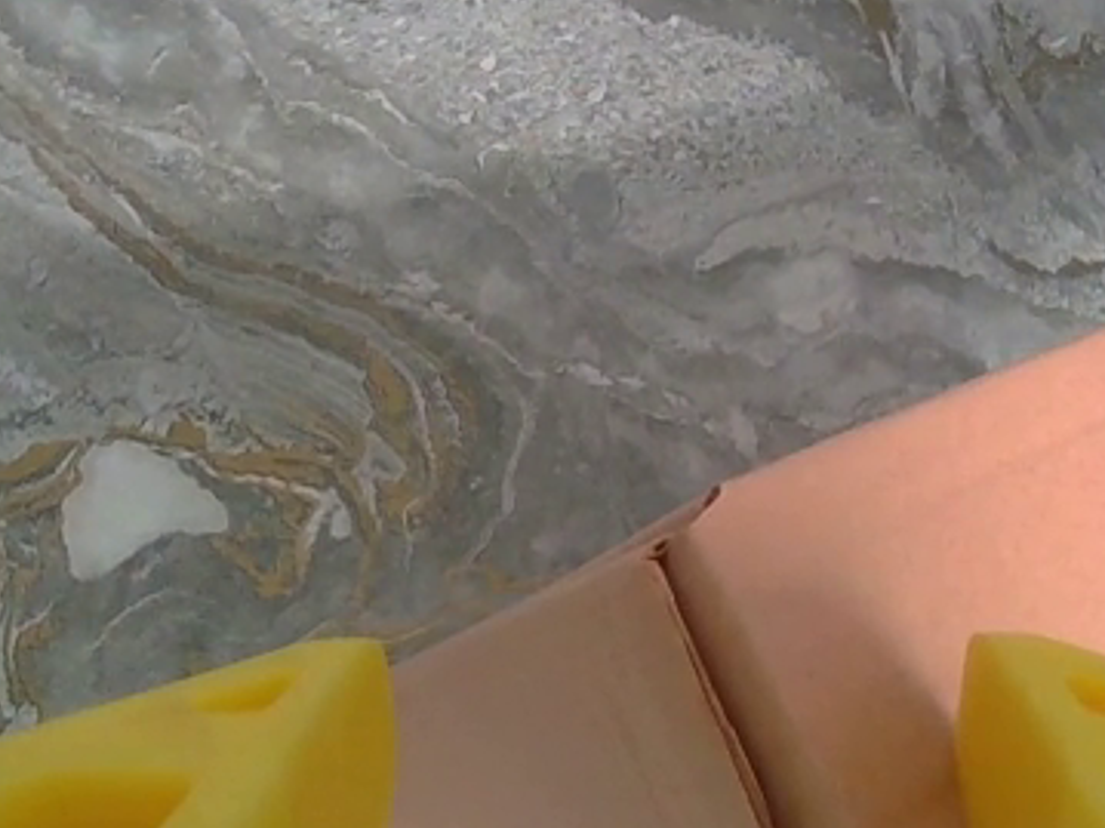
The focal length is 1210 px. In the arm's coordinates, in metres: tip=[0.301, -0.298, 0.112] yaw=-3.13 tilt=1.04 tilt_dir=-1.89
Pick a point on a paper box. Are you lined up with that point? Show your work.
Paper box: pixel (678, 774)
Spot straight below the gripper: (668, 706)
Error right in the picture ≈ 0.005 m
Error up in the picture ≈ -0.004 m
Picture right, in the arm's axes = (cos(yaw), sin(yaw)) = (cos(-3.13), sin(-3.13)) = (-1.000, -0.012)
Picture up, in the arm's axes = (-sin(yaw), cos(yaw)) = (0.012, -1.000)
Move = error right × picture right + error up × picture up = 0.005 × (-1.000, -0.012) + (-0.004) × (0.012, -1.000) = (-0.005, 0.004) m
Target = tip + move = (0.301, -0.298) + (-0.005, 0.004) = (0.296, -0.294) m
Length of the move = √((-0.005)² + 0.004²) = 0.006 m
Lined up (within 0.02 m)? 0.006 < 0.02, so yes
